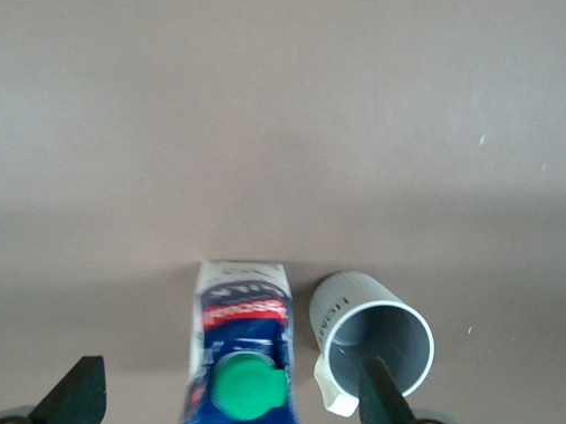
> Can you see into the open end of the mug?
Yes, you can.
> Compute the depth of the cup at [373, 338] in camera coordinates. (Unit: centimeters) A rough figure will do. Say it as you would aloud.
forty centimetres
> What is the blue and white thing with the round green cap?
It's a carton, most likely of milk.
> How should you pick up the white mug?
Gently, by its handle or rim.
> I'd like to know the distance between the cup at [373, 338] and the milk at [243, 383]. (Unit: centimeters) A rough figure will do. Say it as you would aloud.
twenty-two centimetres
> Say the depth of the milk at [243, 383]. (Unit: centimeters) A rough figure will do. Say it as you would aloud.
twenty-one centimetres
